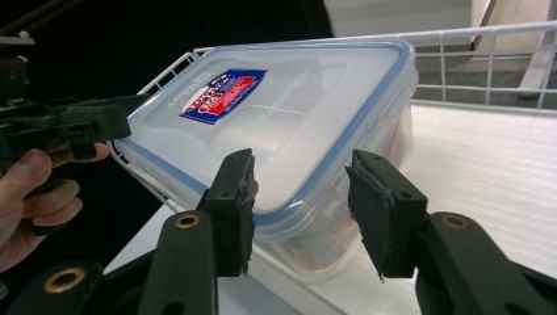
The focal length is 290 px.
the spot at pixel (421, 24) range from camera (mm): 1507
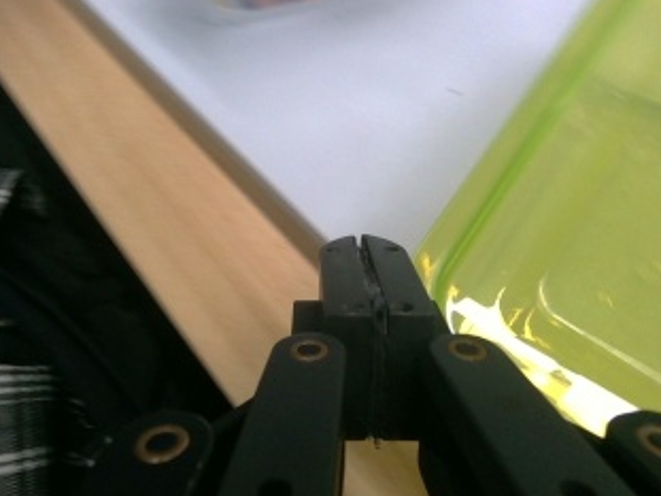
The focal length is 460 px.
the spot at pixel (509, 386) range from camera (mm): 62
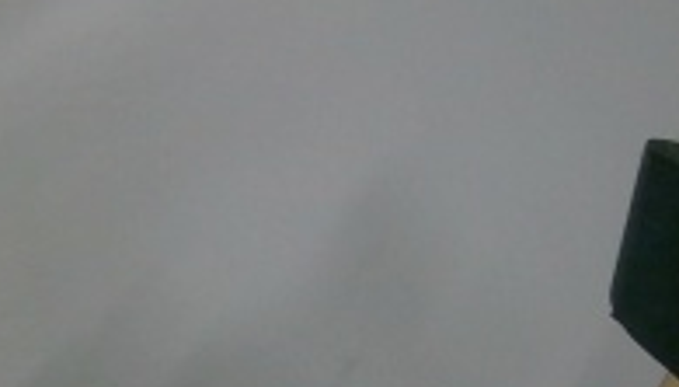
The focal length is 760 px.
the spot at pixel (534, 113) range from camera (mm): 186
